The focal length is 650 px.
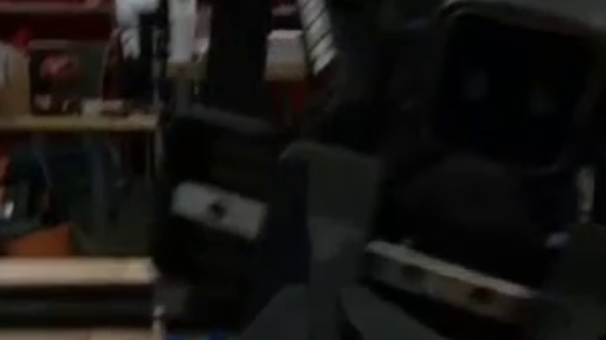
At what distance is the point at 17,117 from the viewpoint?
98.05 inches

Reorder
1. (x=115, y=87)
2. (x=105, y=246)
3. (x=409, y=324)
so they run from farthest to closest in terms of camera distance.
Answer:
(x=115, y=87), (x=105, y=246), (x=409, y=324)

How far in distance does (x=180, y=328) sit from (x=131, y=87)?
2.332 m

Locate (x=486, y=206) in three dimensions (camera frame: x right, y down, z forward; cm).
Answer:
(5.4, 1.1, 19.4)

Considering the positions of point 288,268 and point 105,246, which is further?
point 105,246

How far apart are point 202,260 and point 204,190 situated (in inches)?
1.02

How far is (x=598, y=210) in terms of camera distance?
0.605m

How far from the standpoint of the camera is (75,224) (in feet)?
8.191

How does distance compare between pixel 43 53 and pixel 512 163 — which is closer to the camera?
pixel 512 163

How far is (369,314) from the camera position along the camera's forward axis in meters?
0.091

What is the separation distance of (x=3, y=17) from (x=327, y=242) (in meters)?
3.708

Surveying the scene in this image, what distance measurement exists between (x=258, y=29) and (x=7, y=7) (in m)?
3.351

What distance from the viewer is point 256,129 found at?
203 mm

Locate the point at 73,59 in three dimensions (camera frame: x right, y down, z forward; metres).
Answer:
(-0.986, -0.471, 2.775)

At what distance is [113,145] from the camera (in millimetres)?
2899

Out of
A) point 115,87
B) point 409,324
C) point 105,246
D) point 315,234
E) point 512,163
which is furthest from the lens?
point 115,87

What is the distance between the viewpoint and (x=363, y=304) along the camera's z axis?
9.5cm

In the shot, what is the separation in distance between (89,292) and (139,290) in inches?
1.90

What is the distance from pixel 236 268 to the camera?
8.35 inches

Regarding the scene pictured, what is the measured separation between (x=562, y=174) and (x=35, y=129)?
2.553m

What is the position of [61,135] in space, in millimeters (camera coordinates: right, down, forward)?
(-1018, -142, 2705)

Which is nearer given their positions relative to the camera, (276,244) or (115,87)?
(276,244)

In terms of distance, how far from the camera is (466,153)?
203mm
